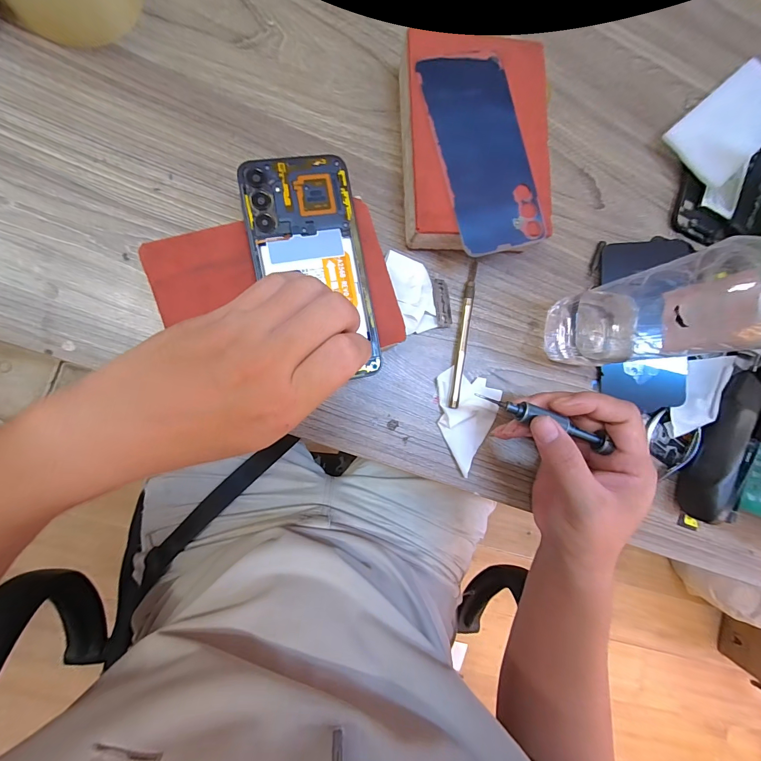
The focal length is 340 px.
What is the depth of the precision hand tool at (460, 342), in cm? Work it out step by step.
Edge pixels: (473, 258), (451, 408)
Real size across the view: about 13.3 cm
Size in the image = sqrt((473 - 451)^2 + (408 - 258)^2) = 152 px
Distance = focal length * real size / size in the image = 340 * 13.3 / 152 = 29.8 cm
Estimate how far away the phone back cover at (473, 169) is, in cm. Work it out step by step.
Edge pixels: (456, 57), (508, 249)
Real size across the view: about 15.9 cm
Size in the image = sqrt((508 - 456)^2 + (249 - 57)^2) = 199 px
Distance = focal length * real size / size in the image = 340 * 15.9 / 199 = 27.2 cm
